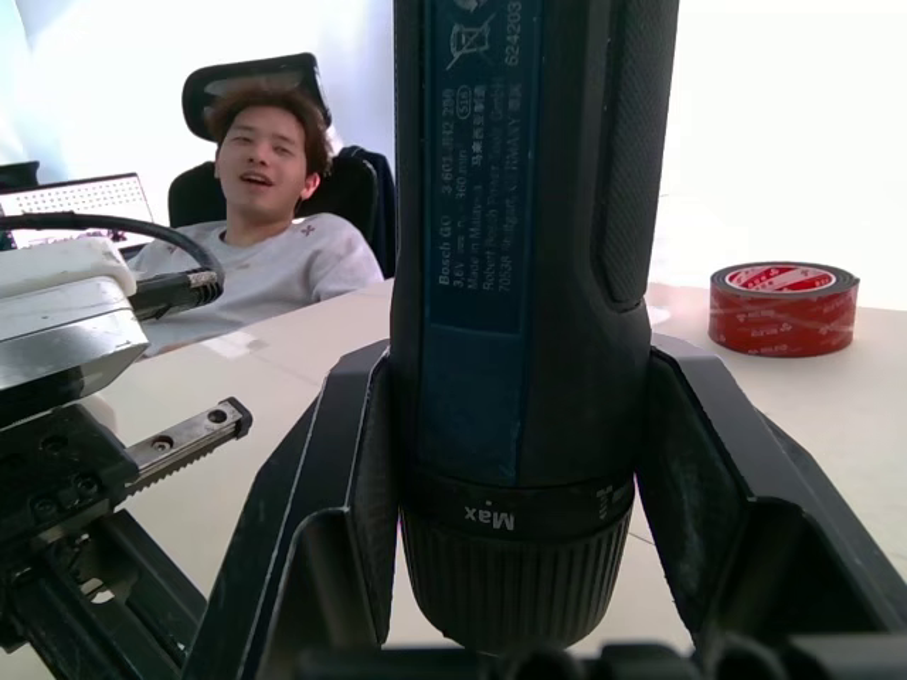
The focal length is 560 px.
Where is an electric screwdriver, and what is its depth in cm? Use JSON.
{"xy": [533, 99], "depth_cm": 6.0}
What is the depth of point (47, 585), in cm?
12.2
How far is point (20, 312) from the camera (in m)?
0.101
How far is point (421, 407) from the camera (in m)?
0.075
